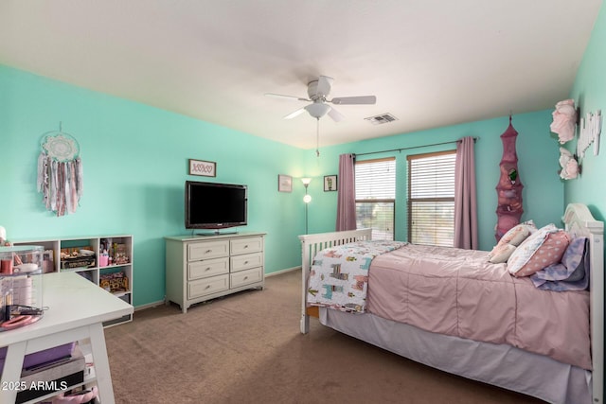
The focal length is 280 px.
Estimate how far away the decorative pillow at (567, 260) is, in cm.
160.0
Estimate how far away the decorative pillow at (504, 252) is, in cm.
219.1
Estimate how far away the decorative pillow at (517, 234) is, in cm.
237.0
